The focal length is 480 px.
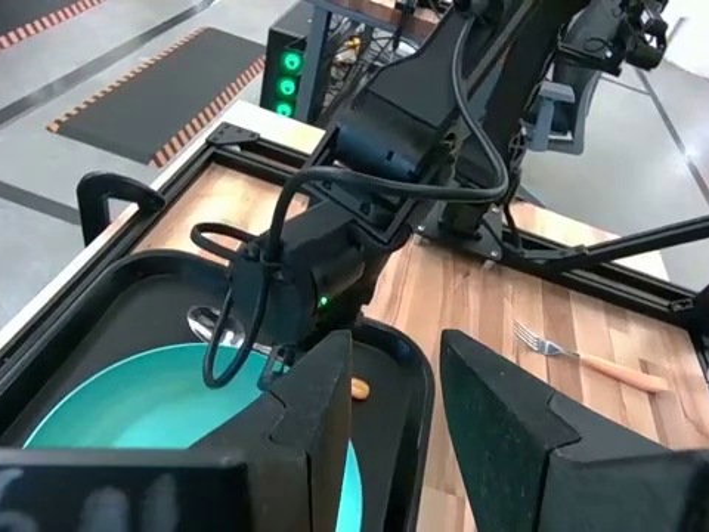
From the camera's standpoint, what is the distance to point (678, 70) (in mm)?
5061

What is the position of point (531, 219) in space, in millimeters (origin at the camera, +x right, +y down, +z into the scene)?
(288, -76, 778)

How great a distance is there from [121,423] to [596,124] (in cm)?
384.9

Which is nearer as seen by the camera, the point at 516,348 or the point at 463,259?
the point at 516,348

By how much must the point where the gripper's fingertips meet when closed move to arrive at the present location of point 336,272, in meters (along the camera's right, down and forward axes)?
(-0.022, -0.016, 0.184)

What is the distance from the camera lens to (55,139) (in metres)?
1.940

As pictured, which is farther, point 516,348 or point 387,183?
point 516,348

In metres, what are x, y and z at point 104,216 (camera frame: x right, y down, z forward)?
(-0.296, -0.059, 0.566)

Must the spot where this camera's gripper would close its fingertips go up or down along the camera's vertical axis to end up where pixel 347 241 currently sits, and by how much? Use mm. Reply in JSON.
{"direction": "up", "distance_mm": 35}

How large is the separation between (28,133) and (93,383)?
6.563 feet

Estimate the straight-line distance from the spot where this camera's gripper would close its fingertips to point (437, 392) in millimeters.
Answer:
417

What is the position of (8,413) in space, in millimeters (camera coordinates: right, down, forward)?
(-276, 117, 378)

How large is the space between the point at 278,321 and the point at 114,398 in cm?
19.7

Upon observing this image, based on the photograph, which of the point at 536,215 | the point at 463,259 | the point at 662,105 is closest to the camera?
the point at 463,259

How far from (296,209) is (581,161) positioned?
284.1cm

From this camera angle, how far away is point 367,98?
0.297 m

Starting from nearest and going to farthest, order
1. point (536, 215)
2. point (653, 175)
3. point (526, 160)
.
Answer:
point (536, 215), point (526, 160), point (653, 175)

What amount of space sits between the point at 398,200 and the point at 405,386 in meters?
0.265

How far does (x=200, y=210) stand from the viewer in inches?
24.00

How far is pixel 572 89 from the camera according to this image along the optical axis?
1783 millimetres

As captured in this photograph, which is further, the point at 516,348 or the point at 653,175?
the point at 653,175

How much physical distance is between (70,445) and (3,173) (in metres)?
1.811

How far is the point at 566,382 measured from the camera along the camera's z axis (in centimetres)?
55.8

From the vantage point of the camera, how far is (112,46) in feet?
8.402

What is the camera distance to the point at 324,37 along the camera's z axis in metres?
1.661

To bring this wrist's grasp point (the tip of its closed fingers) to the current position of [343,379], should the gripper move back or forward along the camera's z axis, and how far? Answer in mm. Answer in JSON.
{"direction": "back", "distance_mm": 27}

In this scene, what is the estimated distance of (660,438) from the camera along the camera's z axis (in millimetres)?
534
